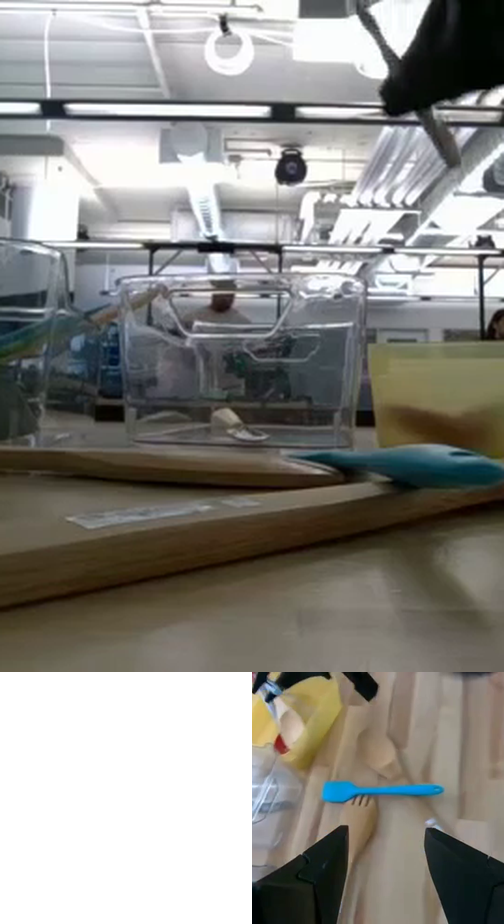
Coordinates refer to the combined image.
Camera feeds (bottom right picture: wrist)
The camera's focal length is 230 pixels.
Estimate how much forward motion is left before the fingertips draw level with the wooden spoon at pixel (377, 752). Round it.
About 32 cm
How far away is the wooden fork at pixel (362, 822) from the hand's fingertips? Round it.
About 27 cm
